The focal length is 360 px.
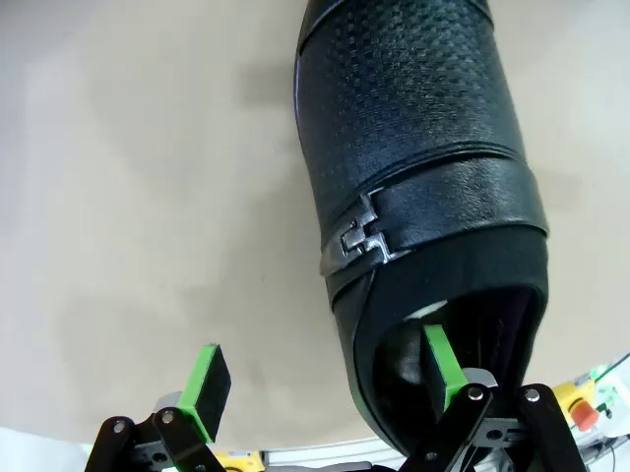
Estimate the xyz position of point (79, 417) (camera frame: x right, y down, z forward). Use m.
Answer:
(-0.203, 0.150, 0.231)

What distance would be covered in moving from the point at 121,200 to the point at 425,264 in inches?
6.23

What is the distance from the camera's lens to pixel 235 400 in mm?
225

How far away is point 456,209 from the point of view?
9.8cm

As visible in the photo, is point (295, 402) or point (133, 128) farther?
point (295, 402)

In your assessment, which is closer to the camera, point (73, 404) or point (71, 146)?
point (71, 146)

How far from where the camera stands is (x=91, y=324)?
199 mm

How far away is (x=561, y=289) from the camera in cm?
21.2

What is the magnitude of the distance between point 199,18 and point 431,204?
0.141 m

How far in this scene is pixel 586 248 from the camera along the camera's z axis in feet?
0.662

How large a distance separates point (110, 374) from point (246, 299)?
12.6cm

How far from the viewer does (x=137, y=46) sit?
5.75 inches

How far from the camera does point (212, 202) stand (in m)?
0.178

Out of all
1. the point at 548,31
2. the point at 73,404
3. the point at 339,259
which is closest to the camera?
the point at 339,259

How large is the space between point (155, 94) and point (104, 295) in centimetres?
12.4

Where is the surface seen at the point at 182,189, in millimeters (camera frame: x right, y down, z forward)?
(-69, -27, 174)

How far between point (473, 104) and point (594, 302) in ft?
0.741

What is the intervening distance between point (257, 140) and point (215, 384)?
11.4 cm

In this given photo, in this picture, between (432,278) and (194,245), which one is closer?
(432,278)

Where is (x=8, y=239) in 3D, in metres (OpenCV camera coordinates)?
(-0.206, -0.002, 0.175)

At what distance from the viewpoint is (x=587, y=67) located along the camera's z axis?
15.8 cm

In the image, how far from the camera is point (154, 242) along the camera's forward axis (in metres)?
0.183

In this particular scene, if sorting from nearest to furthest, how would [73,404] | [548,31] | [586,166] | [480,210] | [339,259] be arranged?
[480,210]
[339,259]
[548,31]
[586,166]
[73,404]
